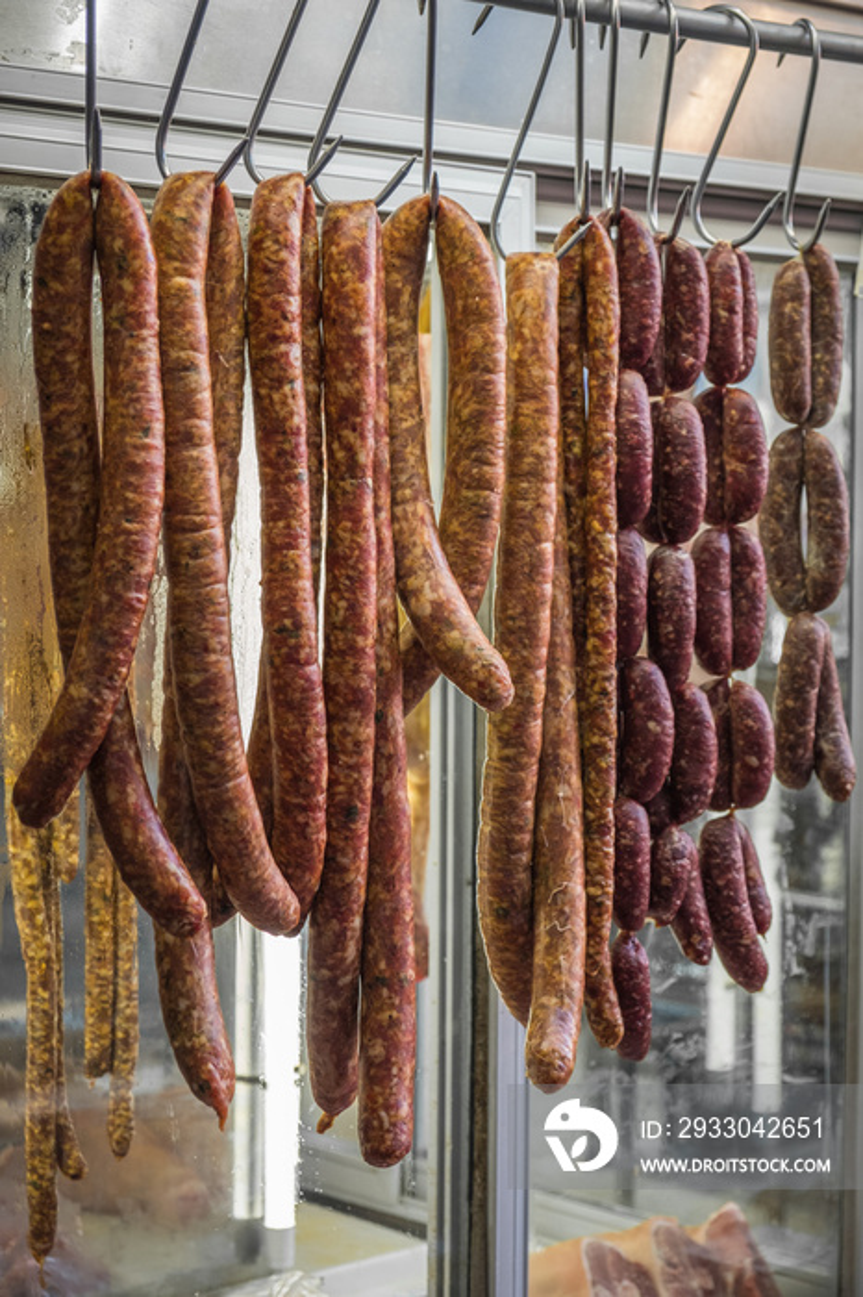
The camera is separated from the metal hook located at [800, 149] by 89.4 cm.
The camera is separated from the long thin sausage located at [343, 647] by 74.9 cm.
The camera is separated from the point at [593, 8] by 84.9 cm.
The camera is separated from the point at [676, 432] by 88.5 cm.
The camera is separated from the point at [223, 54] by 101.9 cm.
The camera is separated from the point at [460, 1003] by 106.7 cm.
